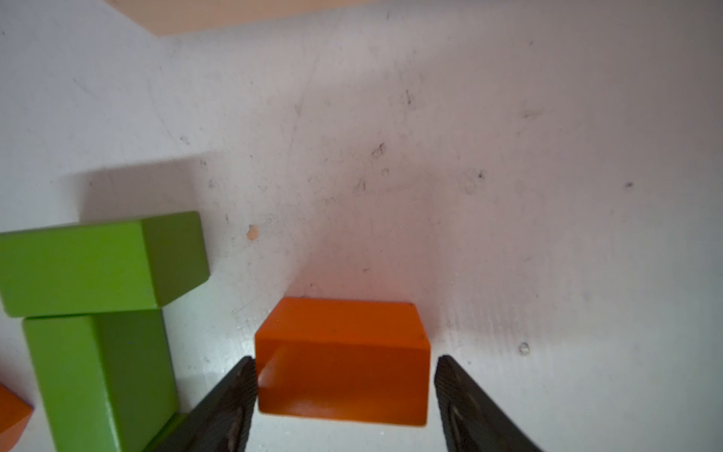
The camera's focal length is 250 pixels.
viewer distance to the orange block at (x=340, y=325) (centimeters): 9.3
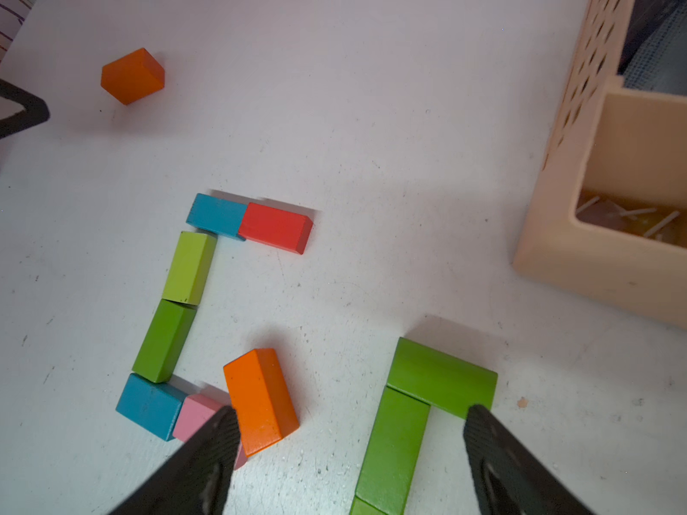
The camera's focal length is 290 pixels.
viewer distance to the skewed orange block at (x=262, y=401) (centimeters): 20.1
